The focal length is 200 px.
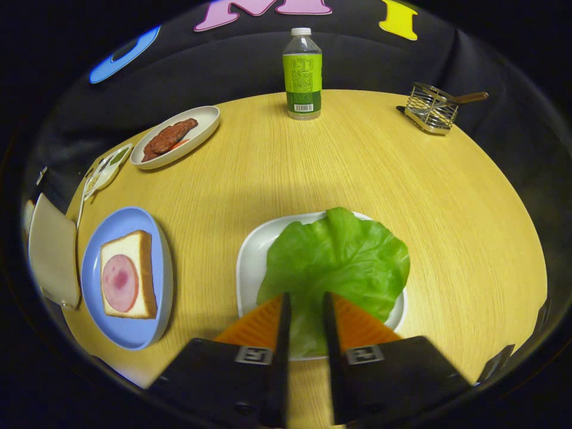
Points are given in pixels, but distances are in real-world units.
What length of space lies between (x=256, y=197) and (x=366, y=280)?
0.15 metres

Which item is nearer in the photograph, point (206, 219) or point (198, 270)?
point (198, 270)

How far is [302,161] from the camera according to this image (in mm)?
244

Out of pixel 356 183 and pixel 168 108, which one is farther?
pixel 168 108

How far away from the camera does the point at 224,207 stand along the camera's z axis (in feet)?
0.71

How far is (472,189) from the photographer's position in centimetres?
18.8

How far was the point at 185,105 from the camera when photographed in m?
0.44

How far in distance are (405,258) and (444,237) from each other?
0.08m

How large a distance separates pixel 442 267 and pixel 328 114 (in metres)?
0.35

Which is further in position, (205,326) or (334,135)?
(334,135)

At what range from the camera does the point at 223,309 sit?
150mm

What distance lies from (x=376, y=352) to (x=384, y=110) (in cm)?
47.4

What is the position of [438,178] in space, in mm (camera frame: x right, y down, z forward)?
(207, -61, 206)

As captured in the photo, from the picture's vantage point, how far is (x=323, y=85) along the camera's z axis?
18.22 inches

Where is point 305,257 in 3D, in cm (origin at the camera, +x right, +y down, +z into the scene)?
(1.6, 4.0, 15.4)

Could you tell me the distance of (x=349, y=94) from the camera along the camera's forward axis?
16.20 inches

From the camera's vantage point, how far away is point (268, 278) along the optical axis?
152mm
